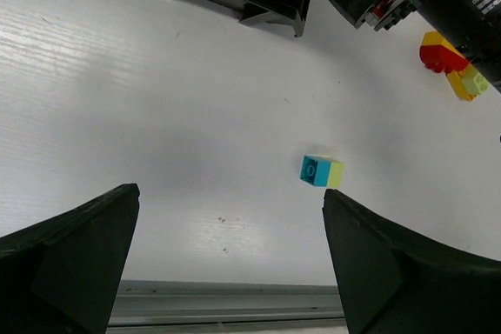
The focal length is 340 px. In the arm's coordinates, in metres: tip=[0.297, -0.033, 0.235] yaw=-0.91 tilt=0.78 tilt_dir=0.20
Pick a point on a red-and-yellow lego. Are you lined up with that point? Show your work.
Red-and-yellow lego: at (441, 56)
Spot straight below the gripper: (149, 132)
Offset right in the picture ≈ 0.372 m
Offset up in the picture ≈ 0.091 m
Picture right, in the arm's axes = (cos(yaw), sin(yaw)) = (cos(-0.91), sin(-0.91)) = (0.614, -0.790)
Picture up, in the arm's axes = (-sin(yaw), cos(yaw)) = (0.790, 0.614)
Move = offset right * picture right + offset up * picture up = 0.372 * (0.614, -0.790) + 0.091 * (0.790, 0.614) = (0.300, -0.238) m
New position = tip + move = (0.297, -0.033) + (0.300, -0.238) = (0.597, -0.271) m
Length of the move = sqrt(0.300^2 + (-0.238)^2) = 0.383 m
Lined up (within 0.02 m)? 0.383 >= 0.02, so no
